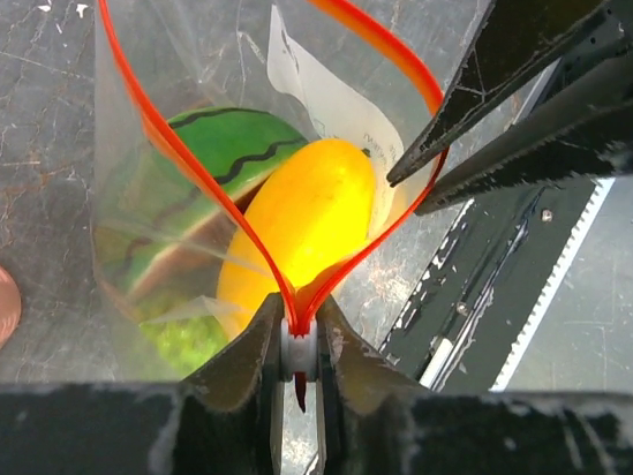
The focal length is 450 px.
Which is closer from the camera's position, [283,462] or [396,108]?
[283,462]

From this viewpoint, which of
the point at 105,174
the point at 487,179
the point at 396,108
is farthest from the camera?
the point at 396,108

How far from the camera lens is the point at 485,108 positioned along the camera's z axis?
0.112m

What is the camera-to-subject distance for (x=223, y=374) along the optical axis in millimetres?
81

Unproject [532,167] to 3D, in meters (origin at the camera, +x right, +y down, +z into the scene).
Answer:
(0.053, -0.017, 0.113)

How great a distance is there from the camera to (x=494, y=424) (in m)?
0.032

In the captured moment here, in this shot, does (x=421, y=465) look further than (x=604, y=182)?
No

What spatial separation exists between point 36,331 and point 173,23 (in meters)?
0.256

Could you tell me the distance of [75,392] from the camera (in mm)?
33

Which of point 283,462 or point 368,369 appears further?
point 283,462

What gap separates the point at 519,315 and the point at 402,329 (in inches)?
4.69

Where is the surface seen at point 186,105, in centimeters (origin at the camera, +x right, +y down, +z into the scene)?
(-10.3, -10.4, 35.1)

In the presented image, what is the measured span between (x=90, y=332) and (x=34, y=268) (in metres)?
0.062

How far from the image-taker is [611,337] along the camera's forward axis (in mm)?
454

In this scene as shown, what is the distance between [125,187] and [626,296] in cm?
48.5

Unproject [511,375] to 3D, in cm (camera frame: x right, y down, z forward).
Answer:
(18.1, 12.9, 42.1)

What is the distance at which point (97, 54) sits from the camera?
33.6 cm

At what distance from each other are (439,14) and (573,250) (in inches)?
10.30

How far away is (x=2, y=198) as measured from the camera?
12.38 inches

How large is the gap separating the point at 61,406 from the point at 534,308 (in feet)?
1.514

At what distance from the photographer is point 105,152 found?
330 mm

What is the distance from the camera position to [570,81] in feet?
1.415

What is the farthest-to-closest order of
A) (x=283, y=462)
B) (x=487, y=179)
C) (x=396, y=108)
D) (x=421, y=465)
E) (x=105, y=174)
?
(x=396, y=108) > (x=283, y=462) > (x=105, y=174) > (x=487, y=179) > (x=421, y=465)
